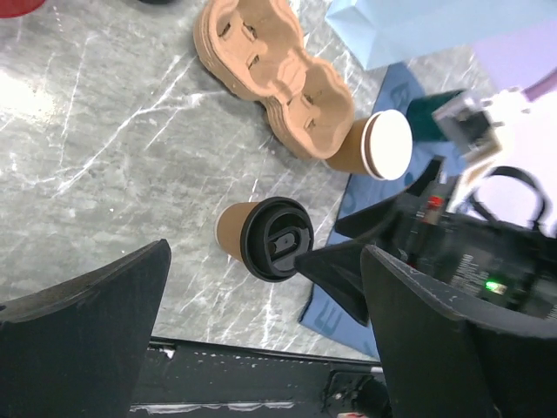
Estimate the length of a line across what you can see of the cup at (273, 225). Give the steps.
Actual size ≈ 8.3 cm
Edges: (242, 262), (294, 201)
Size in the image = sqrt((294 - 242)^2 + (262 - 201)^2) = 80 px
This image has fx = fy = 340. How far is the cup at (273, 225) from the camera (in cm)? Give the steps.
Depth = focal length * actual size / size in the image = 340 * 8.3 / 80 = 35.3 cm
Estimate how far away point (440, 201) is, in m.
0.217
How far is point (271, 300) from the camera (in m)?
0.474
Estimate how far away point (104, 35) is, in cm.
31.8
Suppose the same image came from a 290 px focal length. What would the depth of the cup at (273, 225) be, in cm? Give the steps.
Depth = focal length * actual size / size in the image = 290 * 8.3 / 80 = 30.1 cm
